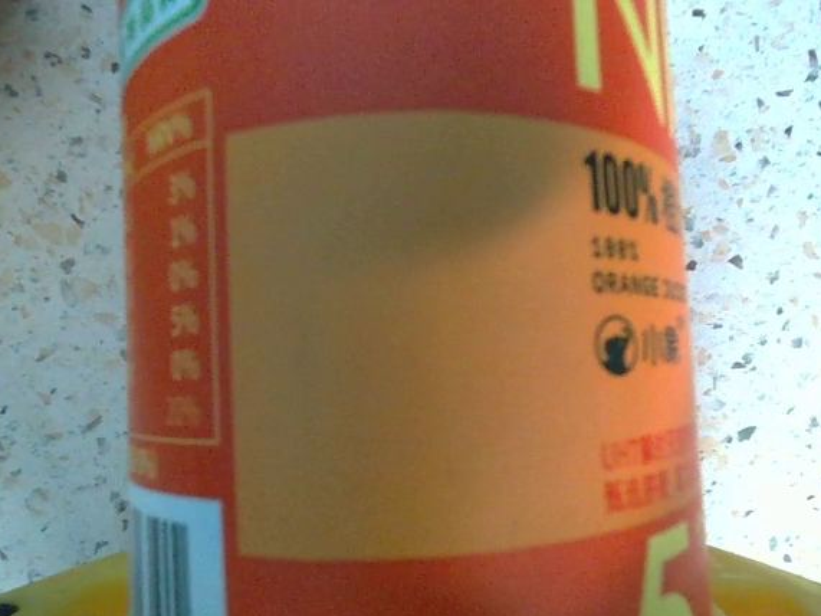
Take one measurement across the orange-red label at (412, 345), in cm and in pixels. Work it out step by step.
Real span: about 5.6 cm
Edge pixels: (130, 352), (689, 339)
Span in pixels = sqrt((689 - 130)^2 + (352 - 339)^2) = 559 px
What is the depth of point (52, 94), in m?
0.092
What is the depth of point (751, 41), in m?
0.098
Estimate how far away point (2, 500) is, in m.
0.094
